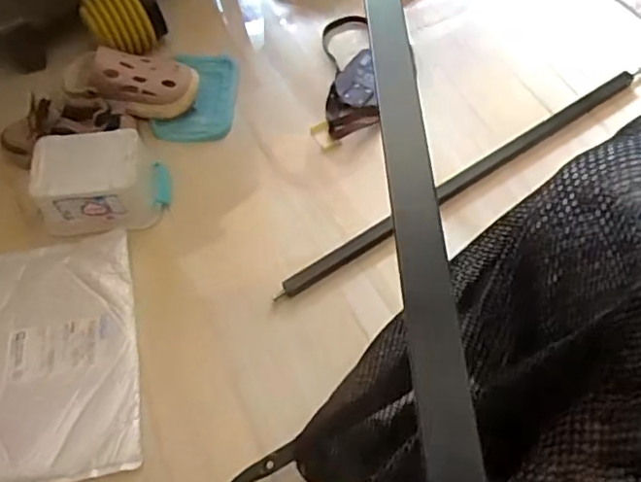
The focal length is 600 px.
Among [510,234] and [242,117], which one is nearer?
[510,234]

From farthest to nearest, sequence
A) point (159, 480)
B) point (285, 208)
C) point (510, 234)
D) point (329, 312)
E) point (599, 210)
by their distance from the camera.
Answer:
point (285, 208) → point (329, 312) → point (159, 480) → point (510, 234) → point (599, 210)

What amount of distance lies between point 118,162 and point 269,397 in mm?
383

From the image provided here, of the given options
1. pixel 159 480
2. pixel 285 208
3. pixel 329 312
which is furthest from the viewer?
pixel 285 208

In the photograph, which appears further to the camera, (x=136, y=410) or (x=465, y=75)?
(x=465, y=75)

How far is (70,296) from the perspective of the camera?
2.729 ft

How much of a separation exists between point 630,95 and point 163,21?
31.24 inches

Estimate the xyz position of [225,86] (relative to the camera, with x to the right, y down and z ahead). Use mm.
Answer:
(-158, -259, 1010)

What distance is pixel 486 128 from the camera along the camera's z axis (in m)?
0.966

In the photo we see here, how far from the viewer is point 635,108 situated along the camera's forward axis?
97.2 cm

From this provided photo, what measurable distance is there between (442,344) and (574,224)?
0.420ft

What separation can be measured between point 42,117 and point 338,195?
0.456 meters

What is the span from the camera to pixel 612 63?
0.977 meters

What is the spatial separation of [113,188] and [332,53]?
17.86 inches

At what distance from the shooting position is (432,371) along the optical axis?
215mm

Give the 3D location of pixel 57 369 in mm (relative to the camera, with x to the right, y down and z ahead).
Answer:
(-343, 168, 790)

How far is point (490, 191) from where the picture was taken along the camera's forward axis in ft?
2.892

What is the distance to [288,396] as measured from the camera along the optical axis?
0.756 metres

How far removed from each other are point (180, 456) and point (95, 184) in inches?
14.70

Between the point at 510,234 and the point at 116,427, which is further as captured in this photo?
the point at 116,427

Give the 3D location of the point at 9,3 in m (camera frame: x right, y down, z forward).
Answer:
(-0.494, -0.377, 0.958)

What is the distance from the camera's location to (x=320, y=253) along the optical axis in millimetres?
843

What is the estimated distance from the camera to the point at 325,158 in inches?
37.45
